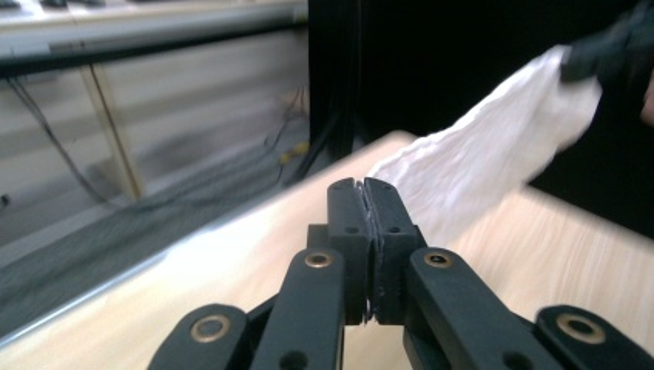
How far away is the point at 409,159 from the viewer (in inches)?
7.36

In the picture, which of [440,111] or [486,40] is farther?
[440,111]

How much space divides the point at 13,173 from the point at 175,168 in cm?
62.0

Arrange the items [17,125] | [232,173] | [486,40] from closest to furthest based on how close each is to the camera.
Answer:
1. [486,40]
2. [17,125]
3. [232,173]

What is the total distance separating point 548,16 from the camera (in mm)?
768

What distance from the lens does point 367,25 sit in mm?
1146

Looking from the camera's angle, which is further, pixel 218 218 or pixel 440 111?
pixel 218 218

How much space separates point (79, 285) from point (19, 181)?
0.402m

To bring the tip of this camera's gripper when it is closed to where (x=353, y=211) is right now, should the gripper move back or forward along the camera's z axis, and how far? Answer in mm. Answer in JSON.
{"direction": "back", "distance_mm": 23}

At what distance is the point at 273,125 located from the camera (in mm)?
2001

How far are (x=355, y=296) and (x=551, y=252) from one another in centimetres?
48.0

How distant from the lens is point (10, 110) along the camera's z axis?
3.251 feet

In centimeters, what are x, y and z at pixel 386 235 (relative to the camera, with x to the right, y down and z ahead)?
(1.4, 1.2, 7.8)

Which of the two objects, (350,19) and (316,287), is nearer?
(316,287)

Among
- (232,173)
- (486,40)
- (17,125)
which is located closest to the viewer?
(486,40)

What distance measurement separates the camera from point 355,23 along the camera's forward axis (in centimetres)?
114.0

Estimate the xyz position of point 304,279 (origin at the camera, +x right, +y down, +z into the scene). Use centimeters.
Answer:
(-0.4, 1.9, 6.6)

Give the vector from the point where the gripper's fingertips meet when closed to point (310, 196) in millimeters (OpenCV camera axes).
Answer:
(-35, 10, 410)

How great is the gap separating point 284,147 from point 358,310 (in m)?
1.797

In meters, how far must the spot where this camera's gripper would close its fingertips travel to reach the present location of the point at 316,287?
0.053

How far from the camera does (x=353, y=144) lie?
1.446 m

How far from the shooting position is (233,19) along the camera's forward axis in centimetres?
108.2

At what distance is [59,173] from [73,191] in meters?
0.331

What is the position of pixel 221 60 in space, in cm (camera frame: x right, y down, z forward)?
(-44.6, -52.4, 140.5)

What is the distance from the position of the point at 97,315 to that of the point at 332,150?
4.096ft

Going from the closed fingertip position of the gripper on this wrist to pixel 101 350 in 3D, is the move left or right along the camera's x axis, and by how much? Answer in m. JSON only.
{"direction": "left", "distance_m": 0.231}

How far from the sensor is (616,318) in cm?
37.5
